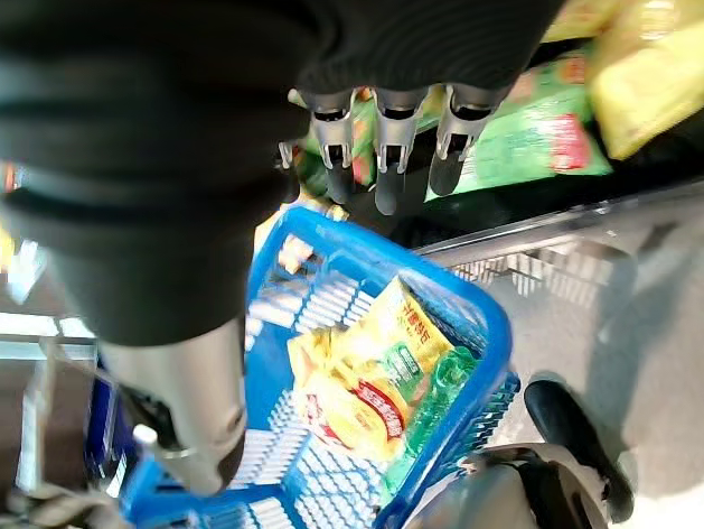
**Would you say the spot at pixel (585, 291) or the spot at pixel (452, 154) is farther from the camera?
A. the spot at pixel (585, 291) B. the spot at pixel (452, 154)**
A

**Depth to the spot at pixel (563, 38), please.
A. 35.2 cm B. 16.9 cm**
A

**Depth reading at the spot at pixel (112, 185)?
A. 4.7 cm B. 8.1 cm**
A

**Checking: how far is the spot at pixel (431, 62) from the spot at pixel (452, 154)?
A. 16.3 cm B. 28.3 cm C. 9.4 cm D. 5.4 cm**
C

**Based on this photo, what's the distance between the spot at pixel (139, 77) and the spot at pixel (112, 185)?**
1.4 cm.

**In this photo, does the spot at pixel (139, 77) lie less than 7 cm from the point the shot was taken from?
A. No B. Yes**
B

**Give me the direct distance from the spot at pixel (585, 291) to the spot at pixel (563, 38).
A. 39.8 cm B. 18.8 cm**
A

